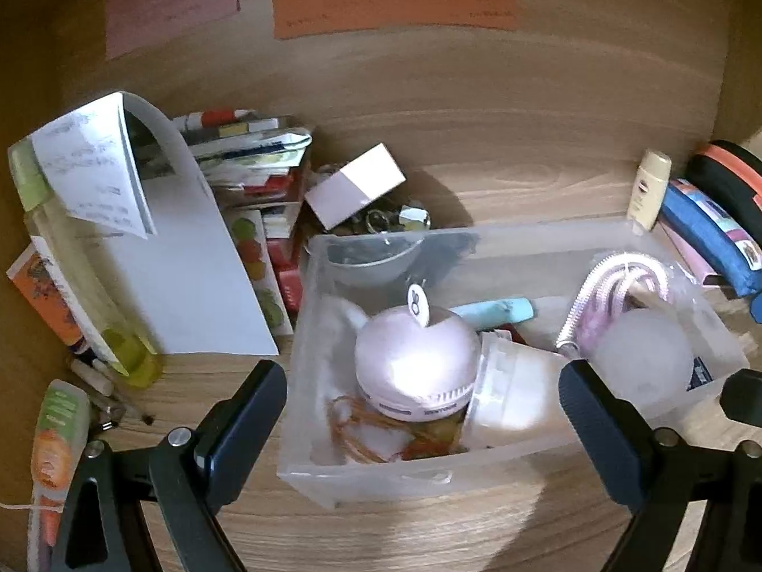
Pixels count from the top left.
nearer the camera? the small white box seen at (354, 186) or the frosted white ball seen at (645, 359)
The frosted white ball.
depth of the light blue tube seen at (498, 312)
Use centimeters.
About 25.8 centimeters.
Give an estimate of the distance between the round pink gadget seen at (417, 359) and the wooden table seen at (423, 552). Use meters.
About 0.115 meters.
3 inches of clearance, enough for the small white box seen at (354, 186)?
Yes.
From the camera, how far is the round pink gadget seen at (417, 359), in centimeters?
About 14.5 centimeters.
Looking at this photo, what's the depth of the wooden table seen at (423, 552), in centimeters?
About 14.3 centimeters.
